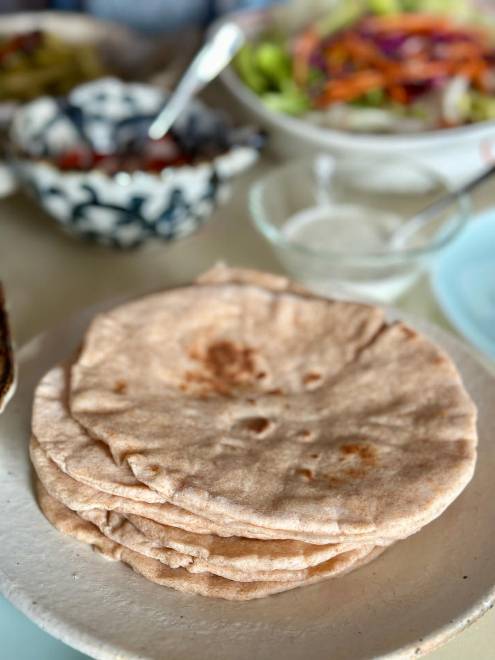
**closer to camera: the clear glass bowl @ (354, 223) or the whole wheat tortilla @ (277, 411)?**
the whole wheat tortilla

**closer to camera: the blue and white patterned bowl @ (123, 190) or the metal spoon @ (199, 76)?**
the blue and white patterned bowl

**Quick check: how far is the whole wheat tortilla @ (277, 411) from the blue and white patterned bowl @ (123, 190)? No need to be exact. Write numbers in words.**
sixteen centimetres

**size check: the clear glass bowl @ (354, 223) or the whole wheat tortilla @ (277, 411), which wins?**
the whole wheat tortilla

